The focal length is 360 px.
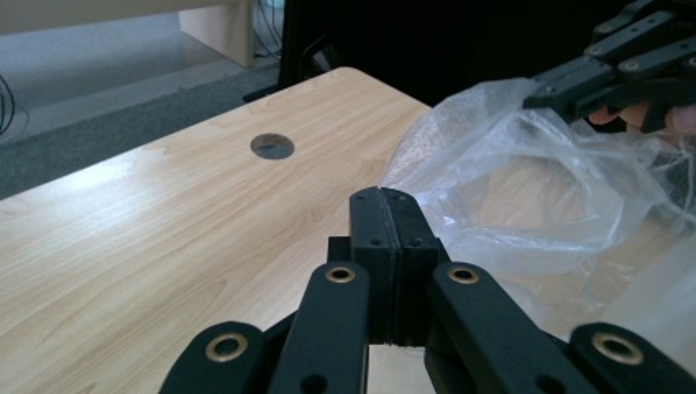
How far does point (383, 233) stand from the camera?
3.39 inches

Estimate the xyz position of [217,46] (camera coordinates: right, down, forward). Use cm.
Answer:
(-71.8, -82.7, 195.0)

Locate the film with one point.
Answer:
(524,179)

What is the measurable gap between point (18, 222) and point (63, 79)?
5.487 feet

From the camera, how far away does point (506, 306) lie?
6.2cm

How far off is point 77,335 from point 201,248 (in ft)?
0.32

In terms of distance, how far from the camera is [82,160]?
4.012 ft

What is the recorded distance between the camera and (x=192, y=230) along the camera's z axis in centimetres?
30.4

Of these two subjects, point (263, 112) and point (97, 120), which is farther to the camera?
point (97, 120)

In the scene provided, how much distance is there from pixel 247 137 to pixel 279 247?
0.16 meters

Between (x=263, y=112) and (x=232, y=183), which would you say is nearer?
(x=232, y=183)

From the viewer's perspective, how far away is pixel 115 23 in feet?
6.51

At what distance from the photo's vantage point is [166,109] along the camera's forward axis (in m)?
1.51

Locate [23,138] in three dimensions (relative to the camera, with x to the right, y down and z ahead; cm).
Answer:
(-113.9, -20.6, 124.2)

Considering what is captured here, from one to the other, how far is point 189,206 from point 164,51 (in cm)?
191.2

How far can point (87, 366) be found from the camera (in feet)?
0.71

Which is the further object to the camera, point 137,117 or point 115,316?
point 137,117

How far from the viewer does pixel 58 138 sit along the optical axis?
127.4 centimetres
